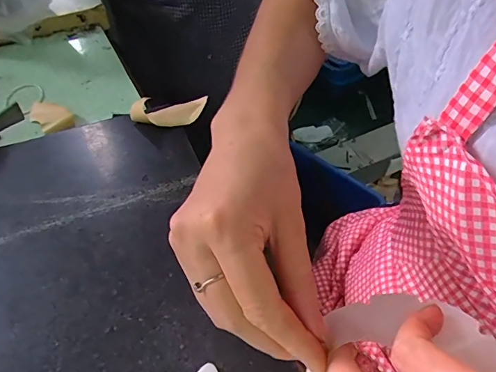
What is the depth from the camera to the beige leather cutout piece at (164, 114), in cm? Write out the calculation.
Edges: (129, 112), (202, 111)
True span across the line of sight ≈ 8.1 cm
Apparent span = sqrt((202 - 129)^2 + (112 - 111)^2) = 73 px
Focal length ≈ 410 px
Depth = focal length * true span / apparent span = 410 * 8.1 / 73 = 45.5 cm
